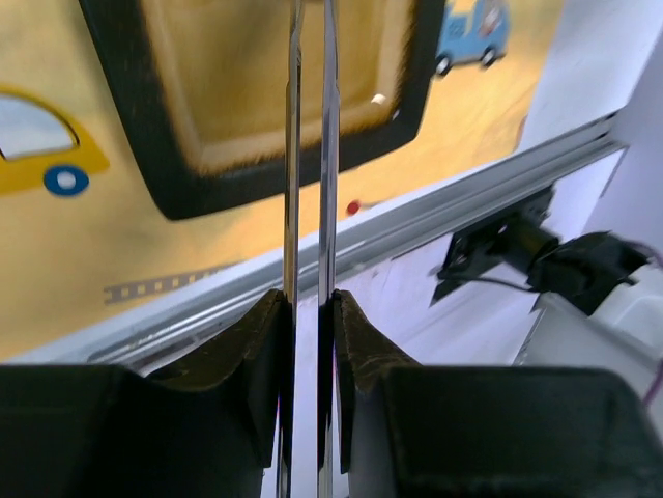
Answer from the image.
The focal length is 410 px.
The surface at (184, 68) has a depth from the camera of 19.5 centimeters.
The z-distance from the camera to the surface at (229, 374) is 7.4 centimeters.
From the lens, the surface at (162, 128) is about 19.3 centimeters away.
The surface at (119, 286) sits 25.0 centimeters from the camera.
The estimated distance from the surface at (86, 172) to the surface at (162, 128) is 4.7 centimeters.
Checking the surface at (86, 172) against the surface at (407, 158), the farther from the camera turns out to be the surface at (407, 158).
